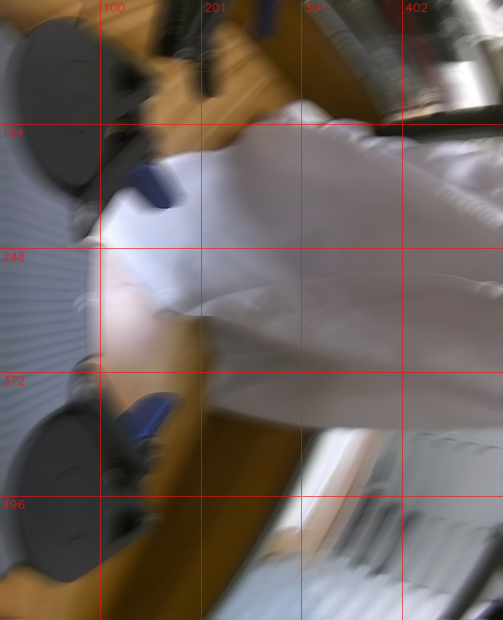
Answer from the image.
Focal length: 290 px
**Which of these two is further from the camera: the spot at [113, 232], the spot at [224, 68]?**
spot at [224, 68]

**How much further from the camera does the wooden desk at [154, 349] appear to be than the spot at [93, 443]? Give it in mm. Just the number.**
232

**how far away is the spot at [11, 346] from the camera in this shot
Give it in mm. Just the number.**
37

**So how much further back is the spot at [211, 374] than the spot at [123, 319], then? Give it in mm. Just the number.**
63

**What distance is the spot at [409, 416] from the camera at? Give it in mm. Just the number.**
157

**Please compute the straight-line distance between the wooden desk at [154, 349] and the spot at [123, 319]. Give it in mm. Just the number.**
46

